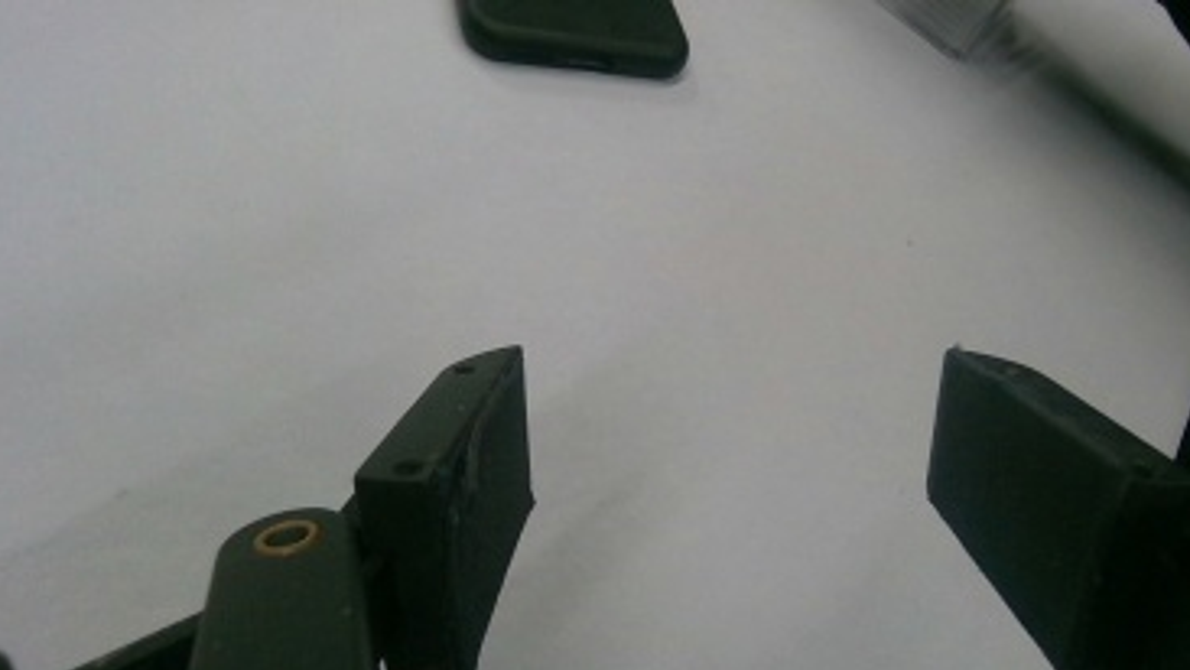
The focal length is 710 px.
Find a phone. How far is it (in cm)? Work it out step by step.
Pixel: (570, 37)
Opposite edges: (466, 39), (687, 39)
Size in pixels = 687 − 466 = 221 px
Real size ≈ 7.5 cm
Depth = focal length × real size ÷ size in pixels = 710 × 7.5 ÷ 221 = 24.1 cm
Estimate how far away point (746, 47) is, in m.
0.270
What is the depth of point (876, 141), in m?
0.266
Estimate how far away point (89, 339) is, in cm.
14.2
